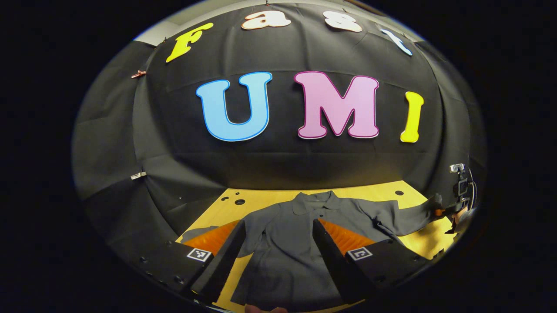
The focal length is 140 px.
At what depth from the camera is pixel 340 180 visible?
63.5 cm

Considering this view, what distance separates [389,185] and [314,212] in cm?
48.8

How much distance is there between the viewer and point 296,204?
0.597m

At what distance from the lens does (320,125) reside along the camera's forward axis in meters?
0.518

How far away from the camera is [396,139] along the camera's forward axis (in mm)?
489

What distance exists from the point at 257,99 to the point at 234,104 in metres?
0.098

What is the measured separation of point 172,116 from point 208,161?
13.70 inches

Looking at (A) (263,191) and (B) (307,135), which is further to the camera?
(A) (263,191)

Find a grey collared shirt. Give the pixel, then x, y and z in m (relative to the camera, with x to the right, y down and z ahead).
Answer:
(282, 243), at (0.015, 0.302, 0.367)

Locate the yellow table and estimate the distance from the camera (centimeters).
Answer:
(261, 199), 66.8 centimeters

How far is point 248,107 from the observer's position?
51.5 cm

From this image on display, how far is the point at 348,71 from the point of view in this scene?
40.2cm

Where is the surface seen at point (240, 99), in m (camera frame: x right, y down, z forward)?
(-0.151, -0.278, 0.503)

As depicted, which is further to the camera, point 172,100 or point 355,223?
point 172,100

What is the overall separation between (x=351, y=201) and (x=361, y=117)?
411mm

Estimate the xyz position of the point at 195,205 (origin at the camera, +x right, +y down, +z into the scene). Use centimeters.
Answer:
(-51.7, 32.9, 72.1)

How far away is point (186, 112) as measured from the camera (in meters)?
0.530

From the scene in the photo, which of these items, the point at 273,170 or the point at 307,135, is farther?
the point at 273,170

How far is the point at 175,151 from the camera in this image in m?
0.631
